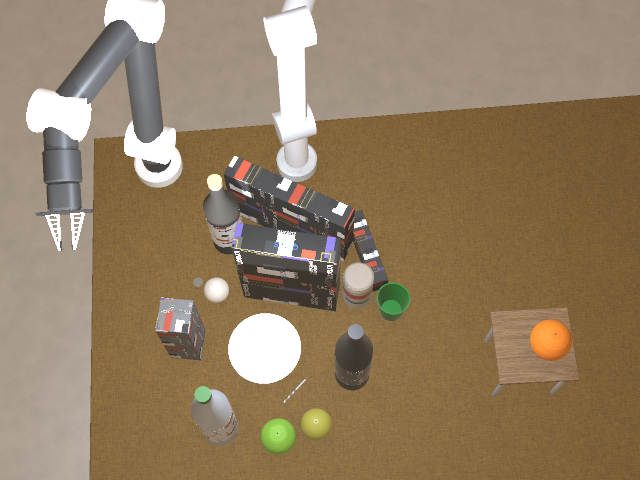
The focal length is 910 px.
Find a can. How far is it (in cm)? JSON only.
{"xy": [357, 285], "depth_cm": 193.9}
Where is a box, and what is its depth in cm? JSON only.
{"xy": [288, 204], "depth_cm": 194.4}
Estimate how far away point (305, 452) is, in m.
1.92
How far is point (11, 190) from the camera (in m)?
2.85
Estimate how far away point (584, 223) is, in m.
2.12
